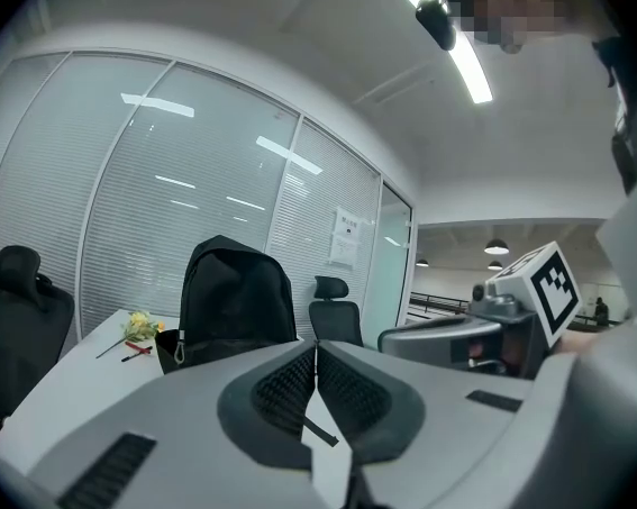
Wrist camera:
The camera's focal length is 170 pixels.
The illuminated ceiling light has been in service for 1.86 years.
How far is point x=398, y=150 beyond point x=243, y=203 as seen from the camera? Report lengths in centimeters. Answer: 112.6 centimeters.
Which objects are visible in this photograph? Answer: A black backpack, yellow flowers, office chairs, a white table and a cube bearing a black-and-white marker are visible.
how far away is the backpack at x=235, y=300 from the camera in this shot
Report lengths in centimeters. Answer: 33.7 centimeters.
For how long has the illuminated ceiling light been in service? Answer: The illuminated ceiling light has been in service for 1.86 years.
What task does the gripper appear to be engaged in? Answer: Approaching a black backpack
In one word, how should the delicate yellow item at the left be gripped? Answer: Gently
